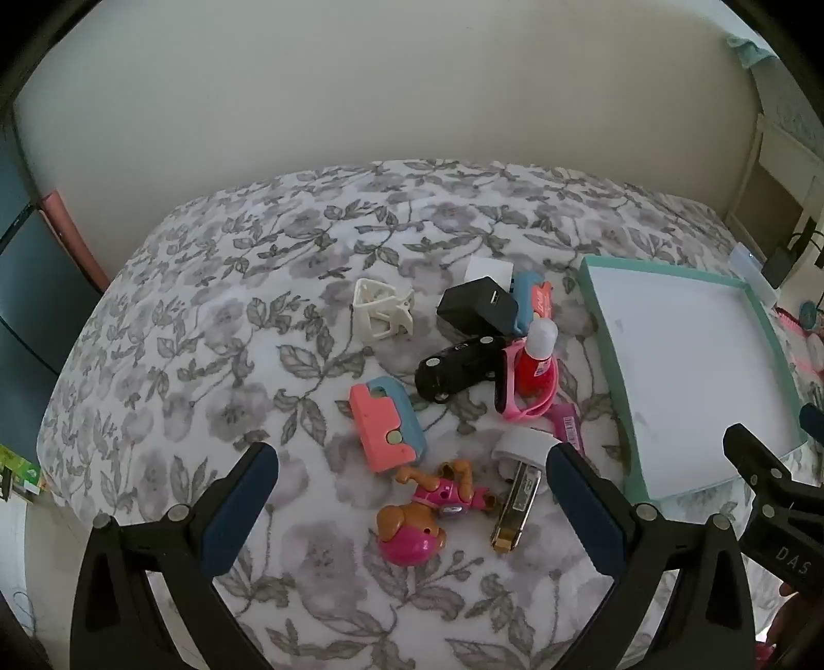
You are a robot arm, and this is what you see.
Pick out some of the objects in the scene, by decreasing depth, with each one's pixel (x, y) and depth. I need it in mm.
white plastic cube frame: [379, 312], 256 mm
black box: [479, 307], 224 mm
pink wristband: [506, 404], 214 mm
purple tube: [564, 418], 213 mm
red bottle with white cap: [532, 364], 201 mm
white tape roll: [530, 446], 173 mm
pink toy dog figure: [409, 534], 163 mm

